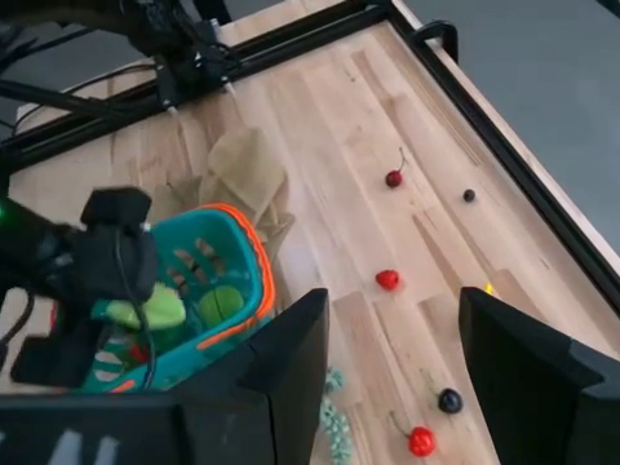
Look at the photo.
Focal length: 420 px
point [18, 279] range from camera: 10.8 in
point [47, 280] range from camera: 11.5 in
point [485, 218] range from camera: 19.5 in
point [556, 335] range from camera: 2.7 in
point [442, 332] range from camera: 17.5 in
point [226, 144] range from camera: 23.7 in
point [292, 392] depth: 2.8 in
